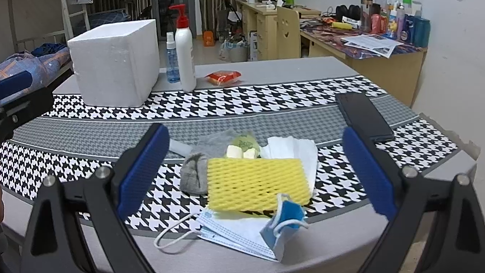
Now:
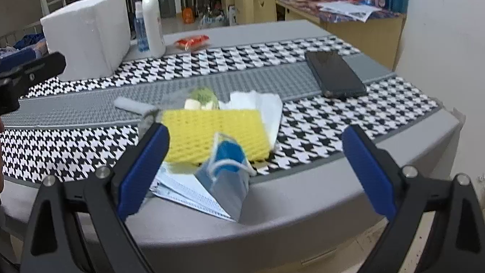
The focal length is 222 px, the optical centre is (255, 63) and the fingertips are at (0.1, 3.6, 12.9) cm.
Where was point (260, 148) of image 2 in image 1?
[302, 196]
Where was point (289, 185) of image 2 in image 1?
[325, 228]
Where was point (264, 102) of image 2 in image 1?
[301, 148]
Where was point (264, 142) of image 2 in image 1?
[306, 190]
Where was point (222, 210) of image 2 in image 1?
[268, 253]
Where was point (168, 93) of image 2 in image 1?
[205, 134]
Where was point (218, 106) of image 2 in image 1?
[259, 154]
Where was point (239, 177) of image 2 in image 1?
[294, 230]
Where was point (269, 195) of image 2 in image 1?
[308, 237]
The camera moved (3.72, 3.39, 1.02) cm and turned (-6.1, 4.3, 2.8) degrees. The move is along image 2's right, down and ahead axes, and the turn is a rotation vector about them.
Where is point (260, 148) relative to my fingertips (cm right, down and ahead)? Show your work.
Match in image 1: (302, 196)
Lens distortion: too large to triangulate
Depth by eye ≈ 21.9 cm
Right of the camera ≈ 0.5 cm
Down from the camera ≈ 8.9 cm
From the fingertips = (right, down, depth) − fingertips = (0.5, 8.9, 21.9) − (0.1, 3.6, 12.9) = (0.4, 5.3, 9.0) cm
Between the fingers? no
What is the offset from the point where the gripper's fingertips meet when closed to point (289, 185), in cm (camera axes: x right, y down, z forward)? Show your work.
Match in image 1: (325, 228)
Lens distortion: too large to triangulate
Depth by eye ≈ 20.0 cm
Right of the camera ≈ 3.5 cm
Down from the camera ≈ 12.5 cm
From the fingertips = (right, down, depth) − fingertips = (3.5, 12.5, 20.0) − (0.1, 3.6, 12.9) = (3.4, 8.9, 7.1) cm
Between the fingers? no
